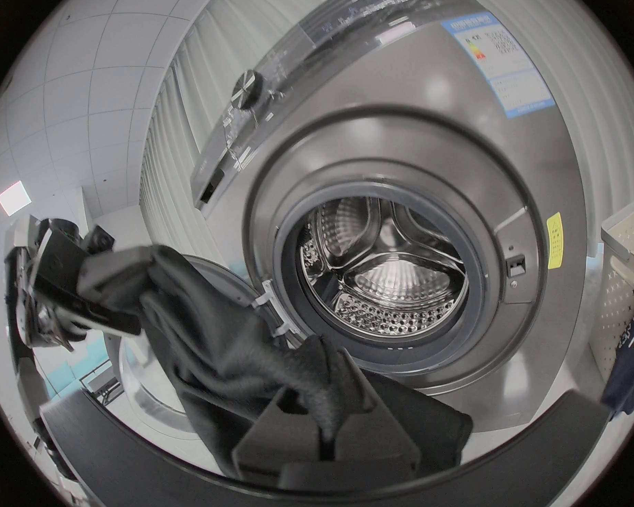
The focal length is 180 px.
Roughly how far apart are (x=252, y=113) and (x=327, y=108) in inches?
4.28

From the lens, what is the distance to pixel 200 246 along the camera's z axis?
1.546 metres

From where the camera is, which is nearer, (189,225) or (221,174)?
(221,174)

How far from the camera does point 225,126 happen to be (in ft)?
0.765

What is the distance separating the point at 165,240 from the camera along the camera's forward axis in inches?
91.58

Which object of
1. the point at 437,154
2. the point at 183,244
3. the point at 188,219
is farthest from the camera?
the point at 183,244

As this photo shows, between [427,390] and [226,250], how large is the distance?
1.613 ft

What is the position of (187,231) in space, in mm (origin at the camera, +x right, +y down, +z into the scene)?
(-1342, -229, 1610)

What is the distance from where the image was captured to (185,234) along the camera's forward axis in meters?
1.680

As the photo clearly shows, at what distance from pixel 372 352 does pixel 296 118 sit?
0.400 m

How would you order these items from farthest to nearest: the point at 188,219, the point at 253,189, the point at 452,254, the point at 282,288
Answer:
the point at 188,219 > the point at 452,254 > the point at 282,288 > the point at 253,189

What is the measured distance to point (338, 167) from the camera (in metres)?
0.190

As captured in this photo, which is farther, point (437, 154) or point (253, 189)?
point (253, 189)

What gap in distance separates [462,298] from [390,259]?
0.928 feet

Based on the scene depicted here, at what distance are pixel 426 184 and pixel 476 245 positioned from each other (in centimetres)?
7.9

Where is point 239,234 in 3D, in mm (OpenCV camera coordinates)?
(-148, -36, 324)

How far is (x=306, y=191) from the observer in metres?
0.221

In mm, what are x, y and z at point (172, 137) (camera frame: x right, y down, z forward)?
(-1430, -1134, 1263)

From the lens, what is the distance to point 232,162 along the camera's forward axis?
0.829ft

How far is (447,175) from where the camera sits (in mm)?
134

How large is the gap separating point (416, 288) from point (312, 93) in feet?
1.695

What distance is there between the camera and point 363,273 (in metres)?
0.567
